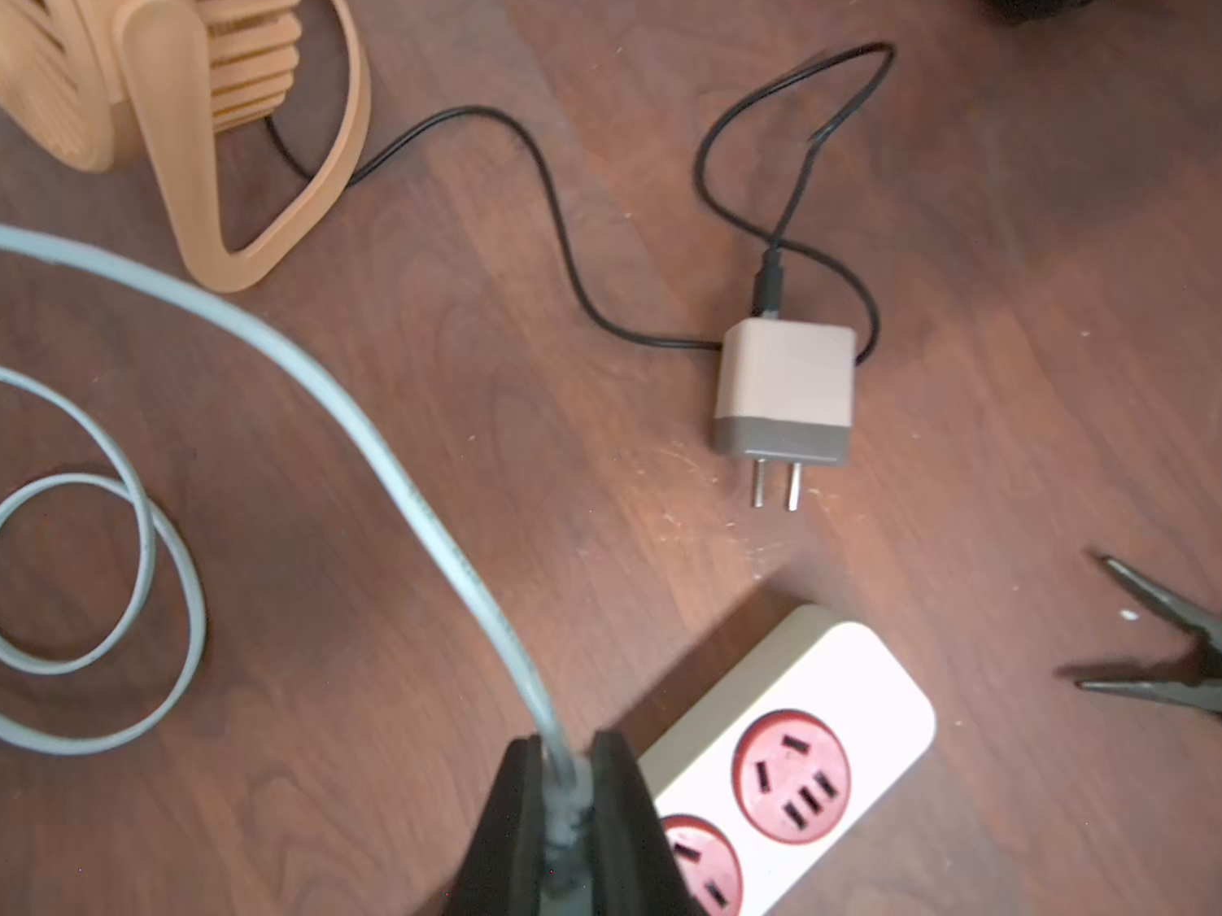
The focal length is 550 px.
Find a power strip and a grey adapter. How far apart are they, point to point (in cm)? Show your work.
Power strip: at (807, 730), depth: about 17.2 cm
Grey adapter: at (786, 368), depth: about 18.4 cm
Gap across the image: about 10.8 cm
Depth gap = 18.4 - 17.2 = 1.2 cm
Total distance = sqrt(gap across the image^2 + depth gap^2) = sqrt(10.8^2 + 1.2^2) = 10.9 cm
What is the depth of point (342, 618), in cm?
20.1
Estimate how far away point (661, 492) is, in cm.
20.7
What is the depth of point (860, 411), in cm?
21.2
